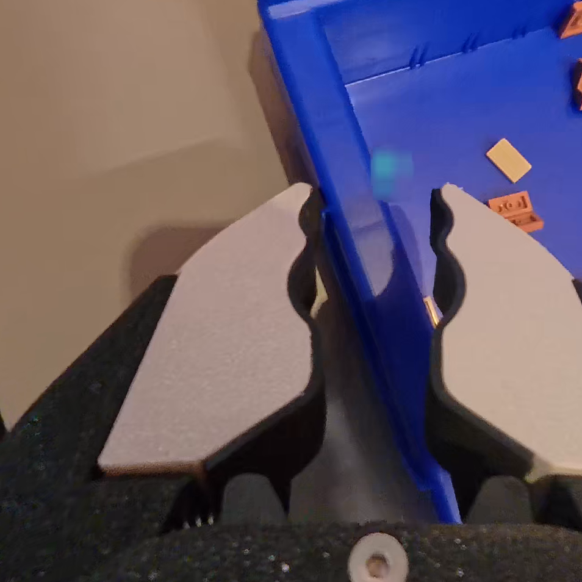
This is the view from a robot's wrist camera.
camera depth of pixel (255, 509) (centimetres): 6.3
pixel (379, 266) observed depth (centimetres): 13.1
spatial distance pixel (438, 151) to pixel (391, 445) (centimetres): 10.9
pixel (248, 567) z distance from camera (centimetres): 5.5
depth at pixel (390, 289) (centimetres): 13.0
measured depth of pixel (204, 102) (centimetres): 18.6
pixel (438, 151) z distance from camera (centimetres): 17.5
